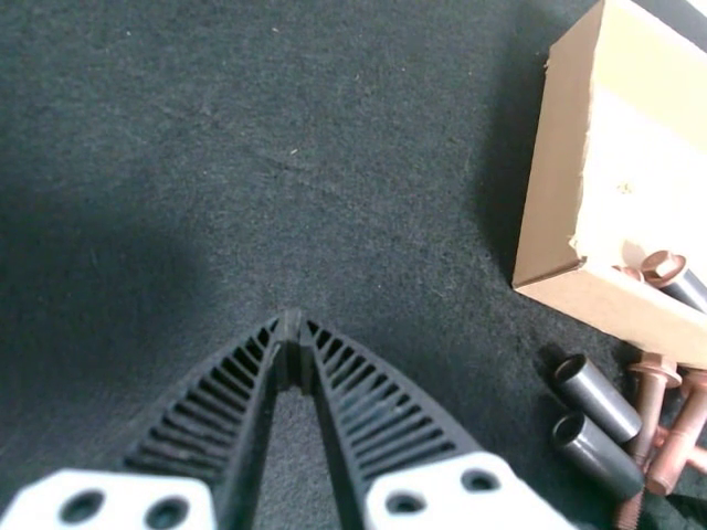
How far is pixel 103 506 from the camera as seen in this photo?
0.231 ft

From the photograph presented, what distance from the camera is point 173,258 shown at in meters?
0.173

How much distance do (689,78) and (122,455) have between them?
315mm

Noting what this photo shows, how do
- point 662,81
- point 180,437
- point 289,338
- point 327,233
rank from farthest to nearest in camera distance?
point 662,81
point 327,233
point 289,338
point 180,437

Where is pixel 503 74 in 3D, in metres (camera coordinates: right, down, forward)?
(0.085, -0.096, 0.267)

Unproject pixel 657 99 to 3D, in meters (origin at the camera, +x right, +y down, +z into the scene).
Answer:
(0.176, -0.087, 0.281)

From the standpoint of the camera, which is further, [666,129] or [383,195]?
[666,129]

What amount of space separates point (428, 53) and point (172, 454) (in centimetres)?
22.8

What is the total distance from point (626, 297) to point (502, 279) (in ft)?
0.156

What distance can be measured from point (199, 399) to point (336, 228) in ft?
0.364

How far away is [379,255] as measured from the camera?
19.8 cm

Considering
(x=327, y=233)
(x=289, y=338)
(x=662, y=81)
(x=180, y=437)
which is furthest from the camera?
(x=662, y=81)

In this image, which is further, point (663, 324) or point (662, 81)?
point (662, 81)

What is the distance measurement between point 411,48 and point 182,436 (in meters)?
0.221

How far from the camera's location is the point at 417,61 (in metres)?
0.248

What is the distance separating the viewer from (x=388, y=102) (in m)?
0.231

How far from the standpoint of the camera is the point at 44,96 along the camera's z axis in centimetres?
18.1

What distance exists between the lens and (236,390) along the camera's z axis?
103 millimetres

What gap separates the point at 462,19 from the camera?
10.73 inches

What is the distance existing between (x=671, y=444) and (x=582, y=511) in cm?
4.7

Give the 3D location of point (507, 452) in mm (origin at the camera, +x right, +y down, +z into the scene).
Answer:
(62, 74, 189)

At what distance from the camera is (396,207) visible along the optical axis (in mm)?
210

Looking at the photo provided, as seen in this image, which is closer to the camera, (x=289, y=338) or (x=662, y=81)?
(x=289, y=338)
